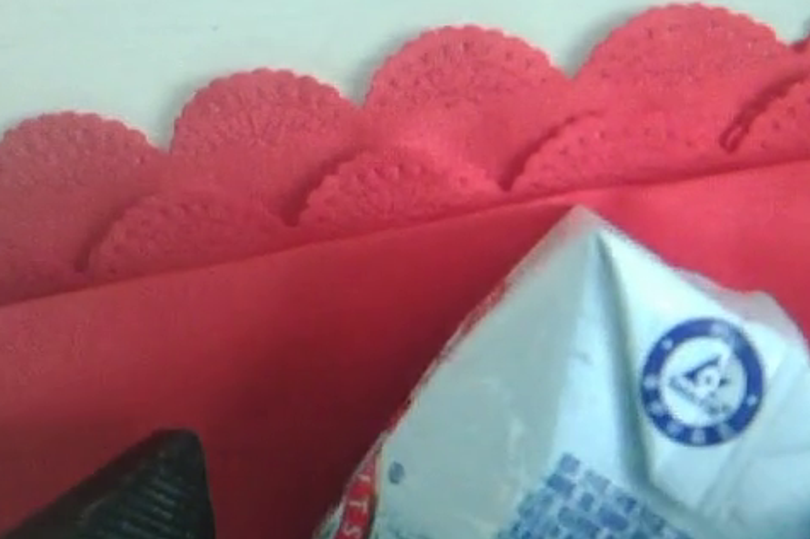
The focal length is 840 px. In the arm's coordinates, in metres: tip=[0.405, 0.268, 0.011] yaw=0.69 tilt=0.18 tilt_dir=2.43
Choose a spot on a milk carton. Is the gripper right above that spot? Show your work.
Milk carton: at (590, 505)
Where the gripper would land: (510, 485)
Gap right in the image ≈ 0.009 m
Gap up in the image ≈ 0.009 m, ignoring height (the point only appears below the landing spot because of the viewpoint)
Image right, in the arm's axes = (cos(yaw), sin(yaw)) = (cos(0.69), sin(0.69)) = (0.771, 0.637)
Image up, in the arm's axes = (-sin(yaw), cos(yaw)) = (-0.637, 0.771)
Move = gap right * image right + gap up * image up = 0.009 * (0.771, 0.637) + 0.009 * (-0.637, 0.771) = (0.001, 0.013) m
New position = tip + move = (0.405, 0.268) + (0.001, 0.013) = (0.406, 0.281) m
Distance to move = sqrt(0.001^2 + 0.013^2) = 0.013 m
Lined up (within 0.02 m)? 0.013 < 0.02, so yes
